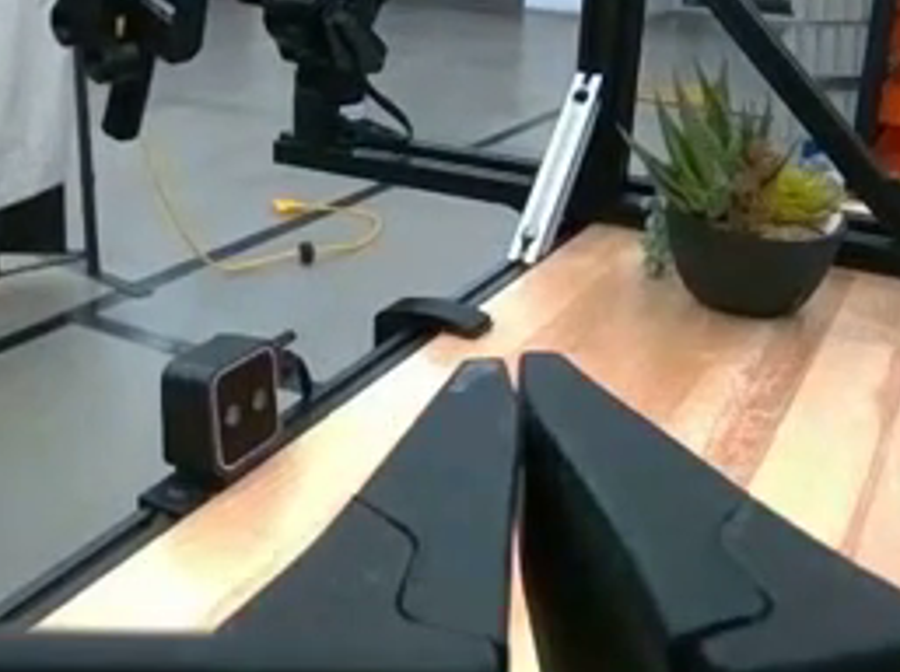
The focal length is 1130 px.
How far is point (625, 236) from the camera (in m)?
0.760
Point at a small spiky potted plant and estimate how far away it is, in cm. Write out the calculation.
Location: (747, 215)
Edge pixels: (663, 144), (811, 293)
Apparent span = √((811 − 663)² + (293 − 144)²) = 210 px
Real span ≈ 11.5 cm
Depth = focal length × real span ÷ apparent span = 1130 × 11.5 ÷ 210 = 61.9 cm
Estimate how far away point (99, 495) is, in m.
1.779
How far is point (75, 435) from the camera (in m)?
1.960
